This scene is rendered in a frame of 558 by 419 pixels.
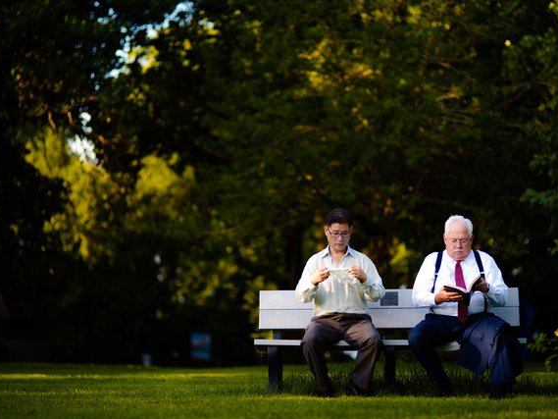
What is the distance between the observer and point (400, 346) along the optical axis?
20169 millimetres

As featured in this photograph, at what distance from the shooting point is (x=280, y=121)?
4484 centimetres

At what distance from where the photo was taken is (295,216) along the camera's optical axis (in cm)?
4934

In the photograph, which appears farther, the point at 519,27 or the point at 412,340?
the point at 519,27

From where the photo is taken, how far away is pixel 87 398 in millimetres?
19707

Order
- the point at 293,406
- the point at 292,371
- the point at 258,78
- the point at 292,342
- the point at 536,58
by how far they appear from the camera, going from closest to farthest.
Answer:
the point at 293,406, the point at 292,342, the point at 292,371, the point at 536,58, the point at 258,78

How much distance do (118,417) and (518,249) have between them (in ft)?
88.9

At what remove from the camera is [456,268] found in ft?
64.2

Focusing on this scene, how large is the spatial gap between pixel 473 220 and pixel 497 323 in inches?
1020

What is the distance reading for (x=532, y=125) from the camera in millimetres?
34084

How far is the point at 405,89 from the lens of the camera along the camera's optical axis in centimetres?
4149

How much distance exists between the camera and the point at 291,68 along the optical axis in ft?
151

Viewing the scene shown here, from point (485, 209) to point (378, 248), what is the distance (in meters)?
6.09

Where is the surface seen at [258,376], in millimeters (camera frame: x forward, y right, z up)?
(29313, -272, -2198)

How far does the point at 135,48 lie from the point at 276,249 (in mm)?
12923

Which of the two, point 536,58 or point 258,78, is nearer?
point 536,58

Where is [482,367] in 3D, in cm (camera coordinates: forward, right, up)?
(1870, 172, -133)

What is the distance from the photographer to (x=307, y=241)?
254ft

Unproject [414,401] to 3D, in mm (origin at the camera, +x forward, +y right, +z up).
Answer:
(17982, 1095, -1555)

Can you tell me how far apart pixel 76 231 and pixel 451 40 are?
23421mm

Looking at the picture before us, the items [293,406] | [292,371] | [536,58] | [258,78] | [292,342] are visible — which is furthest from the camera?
[258,78]

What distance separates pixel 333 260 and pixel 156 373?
13237 mm
